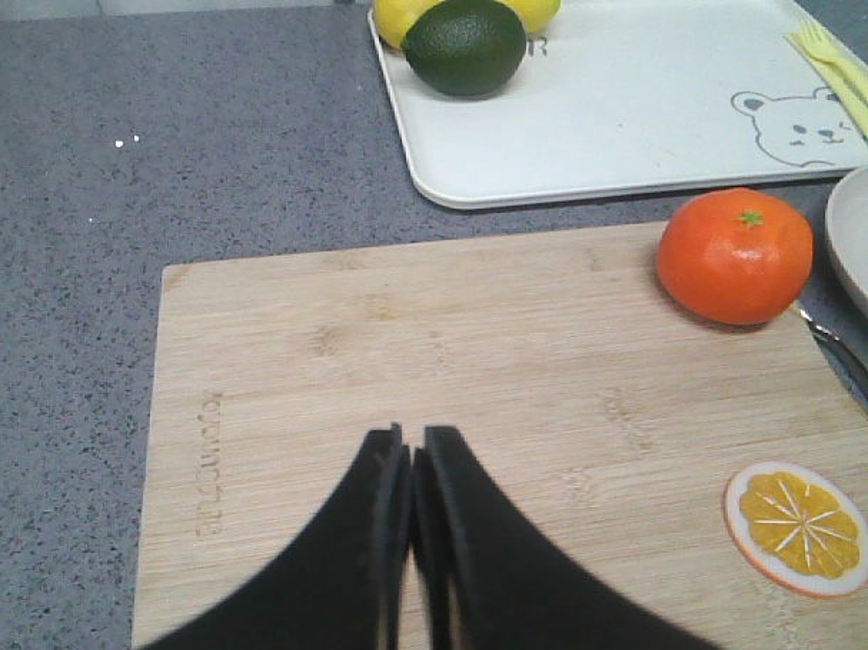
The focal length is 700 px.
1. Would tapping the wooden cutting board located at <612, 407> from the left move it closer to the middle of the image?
no
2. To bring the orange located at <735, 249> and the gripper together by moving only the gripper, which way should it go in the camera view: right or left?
right
